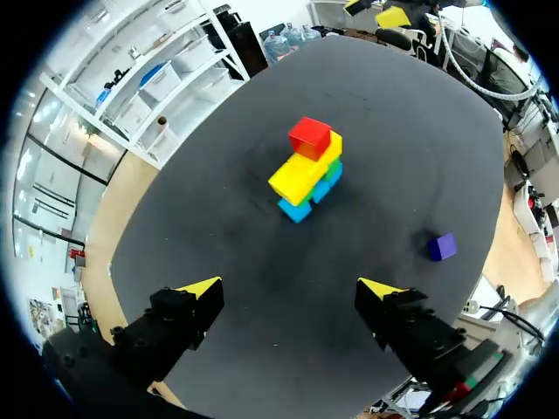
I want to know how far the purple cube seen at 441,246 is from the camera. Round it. roughly 17 cm
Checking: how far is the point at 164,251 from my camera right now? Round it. roughly 31 cm
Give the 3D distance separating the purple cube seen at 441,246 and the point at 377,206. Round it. roughly 11 cm
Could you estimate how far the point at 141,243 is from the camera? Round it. roughly 33 cm
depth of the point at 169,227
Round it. roughly 32 cm
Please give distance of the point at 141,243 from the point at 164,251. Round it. roughly 10 cm
